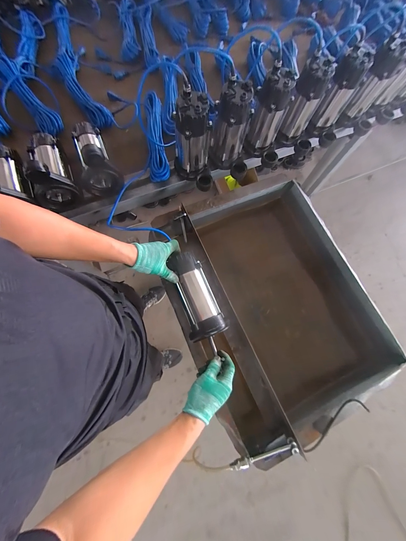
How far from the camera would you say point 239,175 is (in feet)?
2.37

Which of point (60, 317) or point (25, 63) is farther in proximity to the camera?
point (25, 63)

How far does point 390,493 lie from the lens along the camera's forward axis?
1078 millimetres

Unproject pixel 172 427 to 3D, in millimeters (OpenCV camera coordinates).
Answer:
(-56, 292, 383)

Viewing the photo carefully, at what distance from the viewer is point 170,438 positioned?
1.205 ft

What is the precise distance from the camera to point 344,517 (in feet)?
3.60

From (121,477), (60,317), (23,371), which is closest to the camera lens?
(23,371)

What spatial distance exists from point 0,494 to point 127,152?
0.89 metres

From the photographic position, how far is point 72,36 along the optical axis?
907 millimetres

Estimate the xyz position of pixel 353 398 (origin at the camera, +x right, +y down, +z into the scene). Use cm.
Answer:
(41.2, 35.0, 56.4)

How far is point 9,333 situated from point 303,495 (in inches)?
60.82

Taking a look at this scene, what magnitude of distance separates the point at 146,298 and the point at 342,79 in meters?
1.31

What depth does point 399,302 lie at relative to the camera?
1429 mm

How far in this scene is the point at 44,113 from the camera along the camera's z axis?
27.81 inches

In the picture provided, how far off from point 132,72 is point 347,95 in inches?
31.52

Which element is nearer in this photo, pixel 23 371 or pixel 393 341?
pixel 23 371

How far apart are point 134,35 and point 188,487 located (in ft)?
7.05

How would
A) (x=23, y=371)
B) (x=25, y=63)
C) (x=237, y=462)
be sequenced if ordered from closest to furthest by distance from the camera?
1. (x=23, y=371)
2. (x=237, y=462)
3. (x=25, y=63)

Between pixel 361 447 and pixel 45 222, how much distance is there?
1897mm

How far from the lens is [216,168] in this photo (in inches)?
29.29

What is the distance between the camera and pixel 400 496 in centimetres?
105.7

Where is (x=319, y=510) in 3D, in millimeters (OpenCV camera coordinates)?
(632, 1307, 1121)

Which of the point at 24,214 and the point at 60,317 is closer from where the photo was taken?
the point at 60,317
